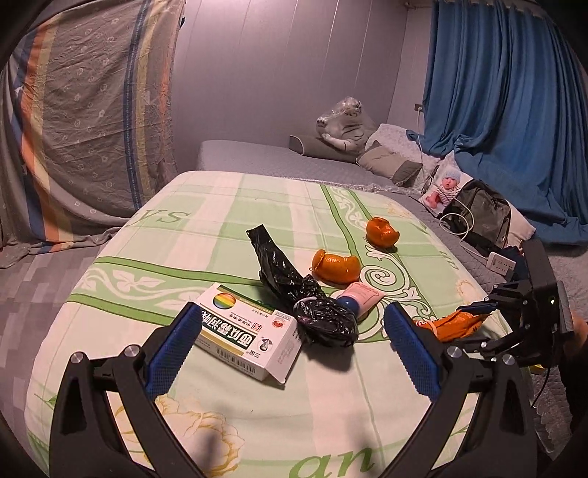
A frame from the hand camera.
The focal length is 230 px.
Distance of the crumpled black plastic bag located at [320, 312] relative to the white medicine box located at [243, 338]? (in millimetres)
Approximately 75 mm
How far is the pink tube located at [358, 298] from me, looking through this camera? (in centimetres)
Approximately 25.0 cm
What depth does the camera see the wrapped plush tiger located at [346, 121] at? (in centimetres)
Approximately 178.1 cm
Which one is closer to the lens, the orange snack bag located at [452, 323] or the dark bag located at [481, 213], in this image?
The orange snack bag
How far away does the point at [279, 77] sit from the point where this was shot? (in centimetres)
Approximately 156.2 cm
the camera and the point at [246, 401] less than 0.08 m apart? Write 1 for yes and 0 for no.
0
